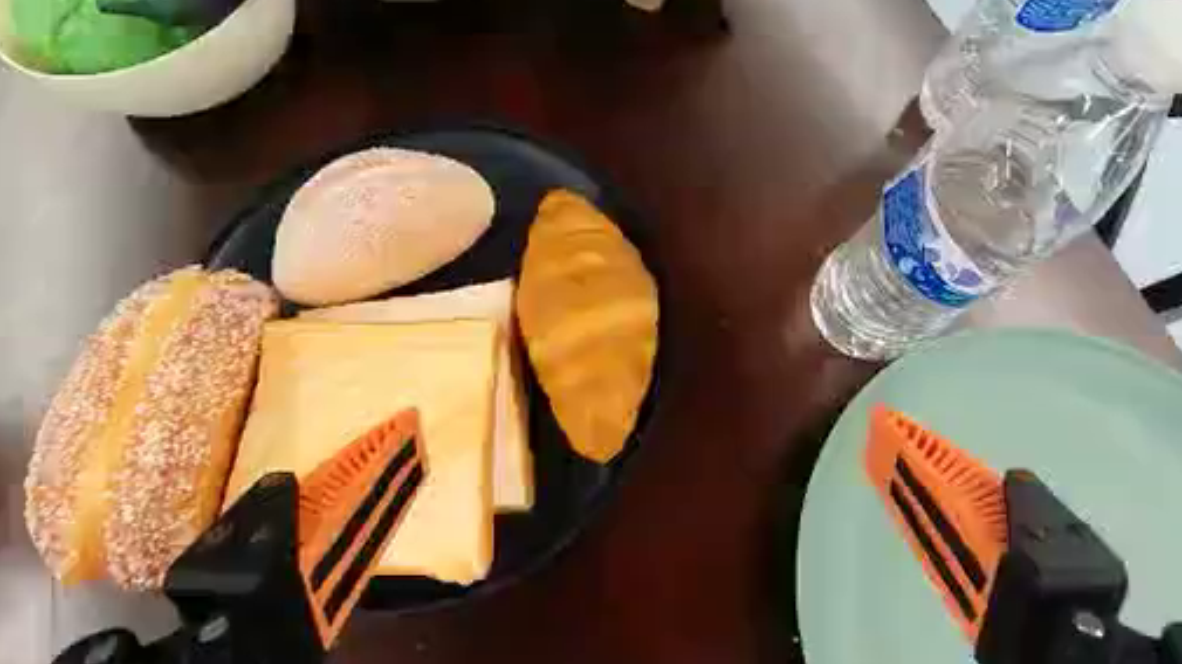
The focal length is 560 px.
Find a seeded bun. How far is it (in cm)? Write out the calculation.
Position in the image: (148, 424)
Opposite edges: (97, 579), (186, 266)
Apparent size = √((186 − 97)² + (579 − 266)²) = 325 px
Actual size ≈ 12.8 cm
Depth = focal length × actual size / apparent size = 560 × 12.8 / 325 = 22.1 cm
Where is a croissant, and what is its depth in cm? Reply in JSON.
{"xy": [586, 321], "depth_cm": 25.2}
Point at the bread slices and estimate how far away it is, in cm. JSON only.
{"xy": [324, 405], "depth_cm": 24.2}
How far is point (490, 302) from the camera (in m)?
0.278
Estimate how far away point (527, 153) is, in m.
0.327
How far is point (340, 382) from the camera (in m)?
0.246
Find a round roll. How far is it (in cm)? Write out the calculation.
Position in the image: (385, 223)
Opposite edges: (354, 155), (398, 286)
Apparent size = √((398 − 354)² + (286 − 155)²) = 138 px
Actual size ≈ 6.6 cm
Depth = focal length × actual size / apparent size = 560 × 6.6 / 138 = 26.8 cm
